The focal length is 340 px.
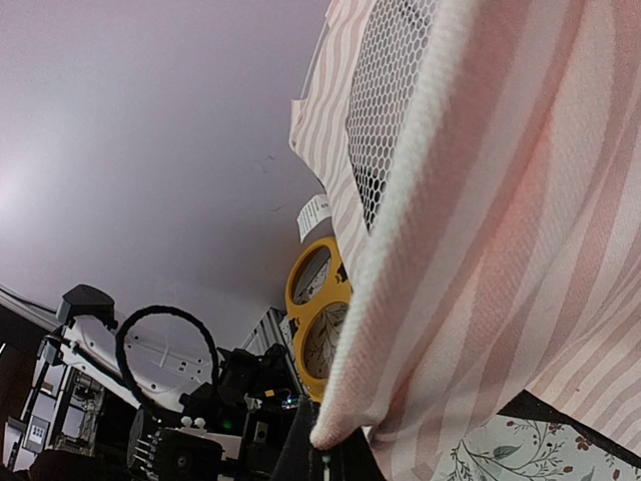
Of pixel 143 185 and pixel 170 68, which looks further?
pixel 143 185

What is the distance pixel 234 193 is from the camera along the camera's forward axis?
2.202 feet

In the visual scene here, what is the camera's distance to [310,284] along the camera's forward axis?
702 millimetres

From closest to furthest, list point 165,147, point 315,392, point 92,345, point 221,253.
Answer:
point 92,345 < point 315,392 < point 165,147 < point 221,253

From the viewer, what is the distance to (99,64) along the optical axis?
1.556ft

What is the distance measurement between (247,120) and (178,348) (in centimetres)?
42.6

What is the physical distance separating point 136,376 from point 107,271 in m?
0.424

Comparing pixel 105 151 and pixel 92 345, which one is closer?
pixel 92 345

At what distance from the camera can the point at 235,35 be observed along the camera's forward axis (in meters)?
0.542

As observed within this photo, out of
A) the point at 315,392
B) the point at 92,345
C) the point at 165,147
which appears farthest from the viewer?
the point at 165,147

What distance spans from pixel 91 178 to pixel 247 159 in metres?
0.323

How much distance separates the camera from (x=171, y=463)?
15.3 centimetres

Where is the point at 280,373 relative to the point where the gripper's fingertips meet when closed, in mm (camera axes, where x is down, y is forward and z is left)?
(198, 507, 79)

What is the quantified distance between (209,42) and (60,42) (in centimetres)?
29.4

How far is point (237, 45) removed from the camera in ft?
1.809

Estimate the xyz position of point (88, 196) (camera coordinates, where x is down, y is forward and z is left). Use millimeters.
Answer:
(-84, 574, 470)

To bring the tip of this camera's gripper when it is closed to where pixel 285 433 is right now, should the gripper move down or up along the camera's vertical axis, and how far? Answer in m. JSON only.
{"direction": "down", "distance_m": 0.095}

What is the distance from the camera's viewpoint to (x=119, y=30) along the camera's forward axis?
0.460 metres

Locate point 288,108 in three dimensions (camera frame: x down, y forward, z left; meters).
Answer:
(-0.254, 0.634, 0.065)

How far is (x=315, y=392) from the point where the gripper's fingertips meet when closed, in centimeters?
44.0

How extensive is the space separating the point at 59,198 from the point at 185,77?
35.8 centimetres

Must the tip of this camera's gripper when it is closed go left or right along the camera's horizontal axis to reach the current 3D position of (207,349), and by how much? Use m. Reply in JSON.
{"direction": "left", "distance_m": 0.183}

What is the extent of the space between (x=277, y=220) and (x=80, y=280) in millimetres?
476

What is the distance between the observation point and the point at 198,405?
306 mm

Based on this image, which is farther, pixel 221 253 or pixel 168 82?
pixel 221 253

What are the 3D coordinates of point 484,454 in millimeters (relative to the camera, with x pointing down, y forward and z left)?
(226, 281, -170)

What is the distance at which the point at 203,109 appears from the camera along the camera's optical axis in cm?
58.1
